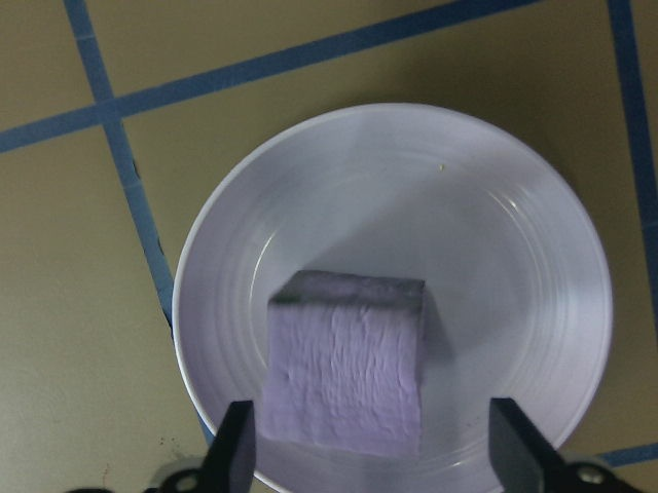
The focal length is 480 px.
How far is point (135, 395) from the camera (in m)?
0.255
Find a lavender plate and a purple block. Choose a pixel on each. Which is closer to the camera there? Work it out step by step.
Lavender plate: at (536, 267), depth: about 22.7 cm
Purple block: at (343, 359), depth: about 19.0 cm
Comparison: 19.0 < 22.7
Answer: purple block
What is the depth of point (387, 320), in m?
0.187
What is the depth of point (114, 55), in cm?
22.3
